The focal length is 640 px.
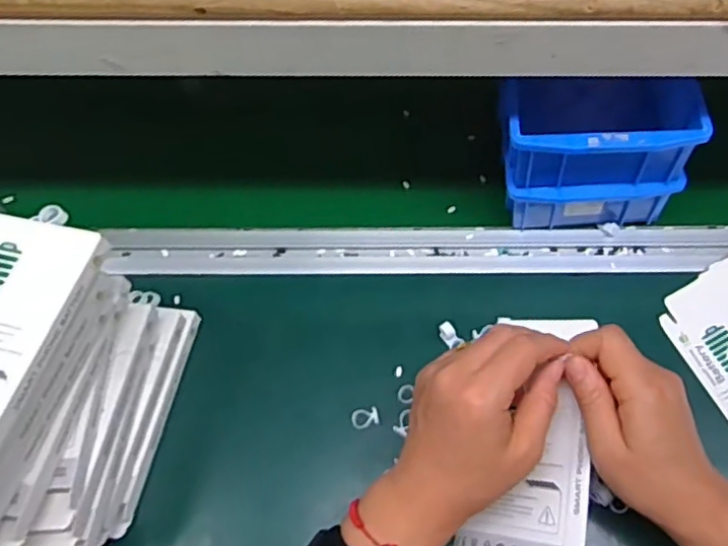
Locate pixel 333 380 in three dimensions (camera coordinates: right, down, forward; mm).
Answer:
(-19, 77, 482)

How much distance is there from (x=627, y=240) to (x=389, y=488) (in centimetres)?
28.3

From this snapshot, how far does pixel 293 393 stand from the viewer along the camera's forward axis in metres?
0.481

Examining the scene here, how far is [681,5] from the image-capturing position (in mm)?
311

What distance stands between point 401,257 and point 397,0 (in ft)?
0.759

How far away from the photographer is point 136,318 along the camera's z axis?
0.456 metres

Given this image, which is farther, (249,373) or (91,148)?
(91,148)

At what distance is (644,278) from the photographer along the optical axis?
0.471m

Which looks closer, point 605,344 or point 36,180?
point 605,344

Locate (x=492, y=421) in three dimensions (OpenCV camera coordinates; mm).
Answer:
(69, 79, 338)

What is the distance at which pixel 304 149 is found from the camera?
67.2 cm

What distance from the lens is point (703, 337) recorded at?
1.461 ft

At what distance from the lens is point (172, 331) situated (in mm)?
483

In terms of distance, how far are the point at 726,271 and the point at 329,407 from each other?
12.44 inches

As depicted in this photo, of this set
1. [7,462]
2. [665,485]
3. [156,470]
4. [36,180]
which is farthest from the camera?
[36,180]

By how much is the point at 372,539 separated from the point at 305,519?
0.095 metres

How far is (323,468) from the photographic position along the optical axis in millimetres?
450

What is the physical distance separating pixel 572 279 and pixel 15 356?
0.356 meters

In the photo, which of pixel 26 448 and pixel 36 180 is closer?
pixel 26 448

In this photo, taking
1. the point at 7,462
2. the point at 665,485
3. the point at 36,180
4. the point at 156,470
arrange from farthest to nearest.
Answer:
the point at 36,180 → the point at 156,470 → the point at 7,462 → the point at 665,485

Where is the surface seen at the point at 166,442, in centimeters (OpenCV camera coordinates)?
(-13.1, 11.5, 47.4)

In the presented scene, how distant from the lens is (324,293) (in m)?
0.516

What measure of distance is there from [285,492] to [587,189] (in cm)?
29.7
